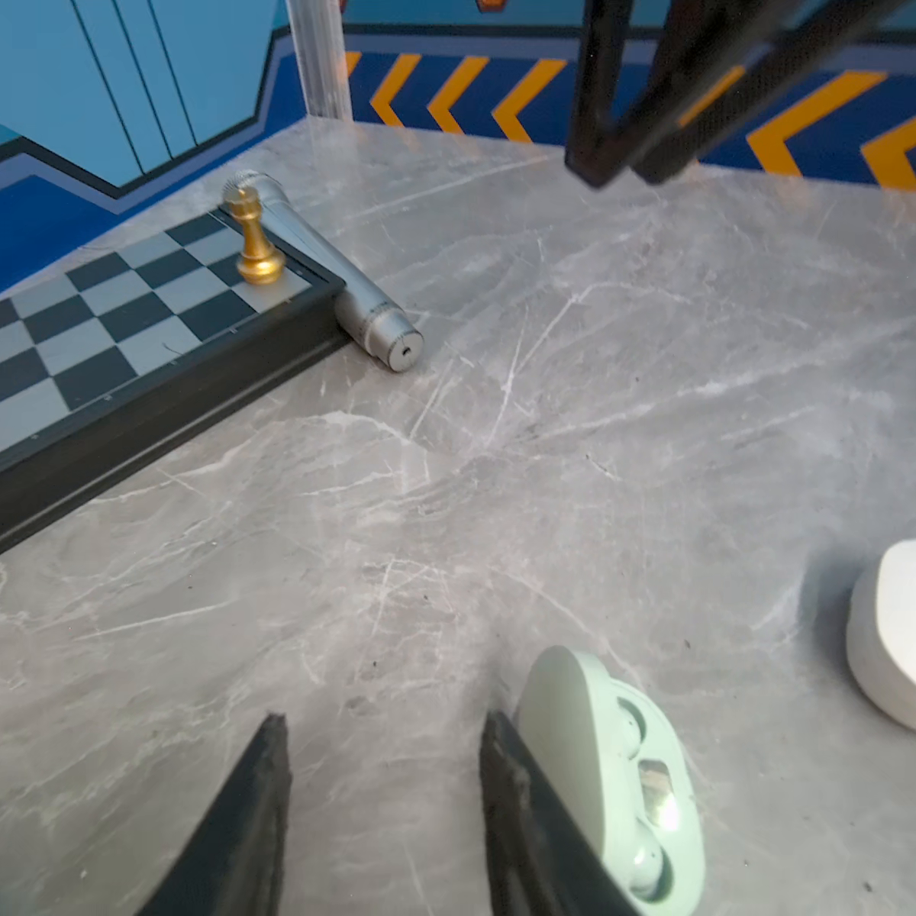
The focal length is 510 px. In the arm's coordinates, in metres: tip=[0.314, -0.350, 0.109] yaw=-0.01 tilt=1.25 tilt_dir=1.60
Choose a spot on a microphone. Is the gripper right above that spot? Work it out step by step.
Microphone: pixel (375, 322)
Where the gripper would land: (411, 845)
Gap right in the image: about -0.009 m
Gap up in the image: about 0.222 m
Image right, in the arm's axes = (cos(yaw), sin(yaw)) = (cos(-0.01), sin(-0.01)) = (1.000, -0.010)
Image up, in the arm's axes = (-sin(yaw), cos(yaw)) = (0.010, 1.000)
Move = gap right * image right + gap up * image up = -0.009 * (1.000, -0.010) + 0.222 * (0.010, 1.000) = (-0.007, 0.222) m
Goal = tip + move = (0.314, -0.350) + (-0.007, 0.222) = (0.307, -0.128) m
Length of the move = sqrt((-0.007)^2 + 0.222^2) = 0.222 m
Lined up (within 0.02 m)? 0.222 >= 0.02, so no
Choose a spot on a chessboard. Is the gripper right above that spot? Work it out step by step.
Chessboard: pixel (24, 405)
Where the gripper would land: (411, 845)
Gap right in the image: about -0.187 m
Gap up in the image: about 0.168 m
Image right, in the arm's axes = (cos(yaw), sin(yaw)) = (cos(-0.01), sin(-0.01)) = (1.000, -0.010)
Image up, in the arm's axes = (-sin(yaw), cos(yaw)) = (0.010, 1.000)
Move = gap right * image right + gap up * image up = -0.187 * (1.000, -0.010) + 0.168 * (0.010, 1.000) = (-0.185, 0.170) m
Goal = tip + move = (0.314, -0.350) + (-0.185, 0.170) = (0.129, -0.180) m
Length of the move = sqrt((-0.185)^2 + 0.170^2) = 0.251 m
Lined up (within 0.02 m)? 0.251 >= 0.02, so no
